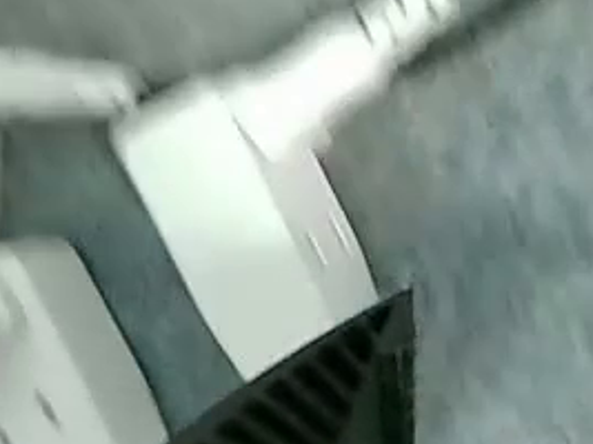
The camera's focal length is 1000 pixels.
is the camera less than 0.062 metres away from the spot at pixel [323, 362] no
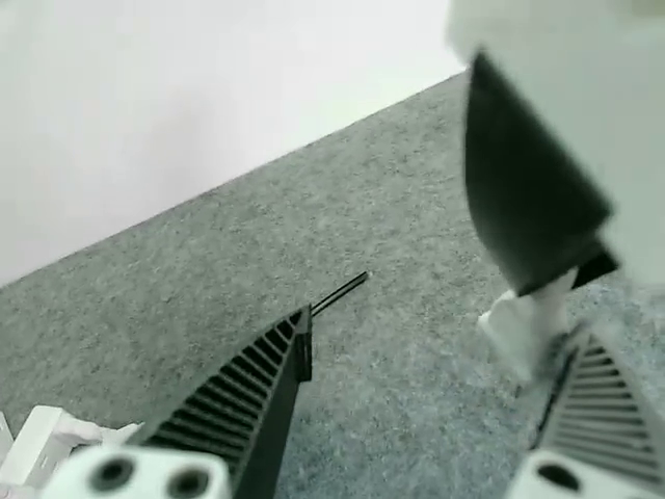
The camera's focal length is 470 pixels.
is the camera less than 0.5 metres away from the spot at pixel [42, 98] yes
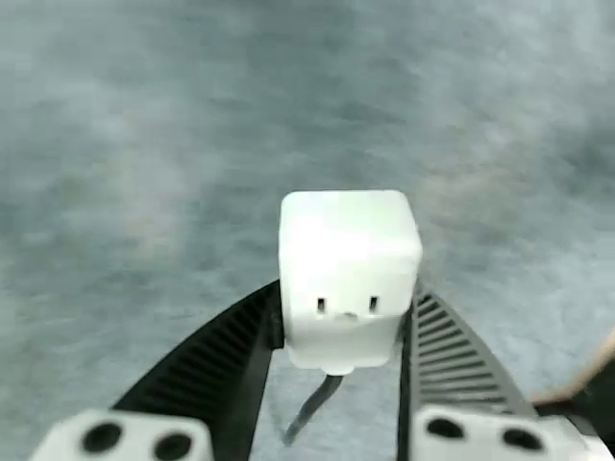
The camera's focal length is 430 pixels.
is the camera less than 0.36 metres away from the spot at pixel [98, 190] yes
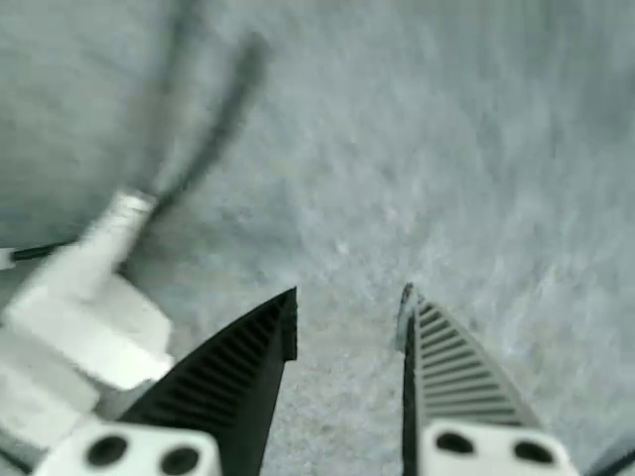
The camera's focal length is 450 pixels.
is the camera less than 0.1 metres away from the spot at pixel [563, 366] no
